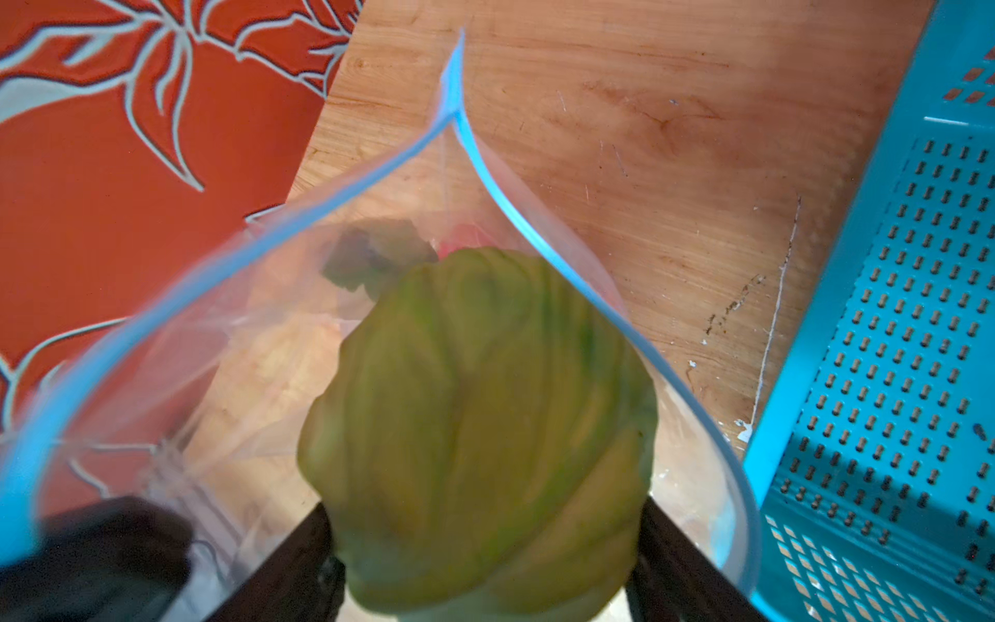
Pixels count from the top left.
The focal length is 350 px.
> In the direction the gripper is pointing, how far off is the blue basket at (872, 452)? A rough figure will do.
10 centimetres
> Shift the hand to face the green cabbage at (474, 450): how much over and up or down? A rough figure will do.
0 centimetres to the left, 3 centimetres up
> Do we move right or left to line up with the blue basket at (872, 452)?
right
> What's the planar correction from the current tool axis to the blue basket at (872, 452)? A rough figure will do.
26 centimetres to the right, 10 centimetres down
